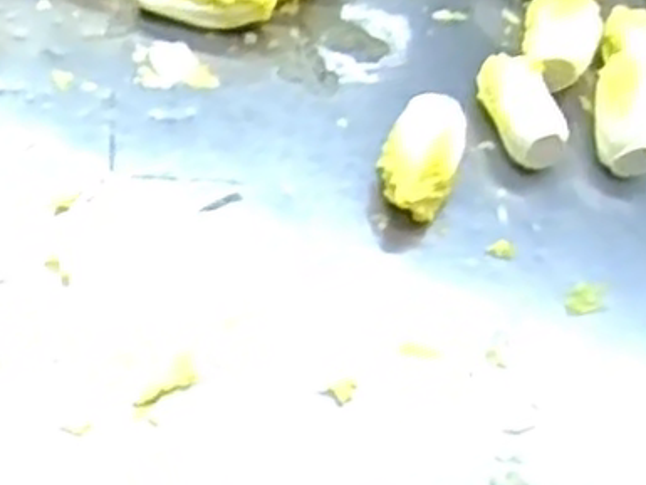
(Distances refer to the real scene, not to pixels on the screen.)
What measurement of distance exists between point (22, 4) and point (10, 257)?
0.278m

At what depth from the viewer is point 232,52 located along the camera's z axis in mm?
892

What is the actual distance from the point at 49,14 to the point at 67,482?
450 mm

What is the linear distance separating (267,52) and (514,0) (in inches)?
9.15

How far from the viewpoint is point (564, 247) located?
2.623 feet

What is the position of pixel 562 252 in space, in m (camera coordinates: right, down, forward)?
(0.166, 0.008, 0.796)

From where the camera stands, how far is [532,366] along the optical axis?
0.734 meters

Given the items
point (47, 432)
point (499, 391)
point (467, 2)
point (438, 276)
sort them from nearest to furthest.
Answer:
point (47, 432)
point (499, 391)
point (438, 276)
point (467, 2)

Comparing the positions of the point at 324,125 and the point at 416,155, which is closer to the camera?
the point at 416,155

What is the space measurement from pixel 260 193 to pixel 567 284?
0.222 metres

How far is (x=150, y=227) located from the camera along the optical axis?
2.497 feet

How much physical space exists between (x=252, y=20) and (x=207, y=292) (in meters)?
0.262

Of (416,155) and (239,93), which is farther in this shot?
(239,93)

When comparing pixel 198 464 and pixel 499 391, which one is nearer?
pixel 198 464

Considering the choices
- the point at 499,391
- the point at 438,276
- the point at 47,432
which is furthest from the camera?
the point at 438,276

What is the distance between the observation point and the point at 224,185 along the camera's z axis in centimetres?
79.0

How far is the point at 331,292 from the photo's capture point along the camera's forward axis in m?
0.757

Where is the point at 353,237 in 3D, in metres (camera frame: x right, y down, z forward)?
(0.021, -0.003, 0.805)

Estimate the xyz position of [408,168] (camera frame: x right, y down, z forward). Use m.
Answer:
(0.057, -0.049, 0.773)

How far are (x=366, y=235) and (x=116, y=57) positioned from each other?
9.83 inches

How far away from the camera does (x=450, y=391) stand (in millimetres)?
713

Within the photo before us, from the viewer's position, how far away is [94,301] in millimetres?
707

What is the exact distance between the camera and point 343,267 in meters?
0.783
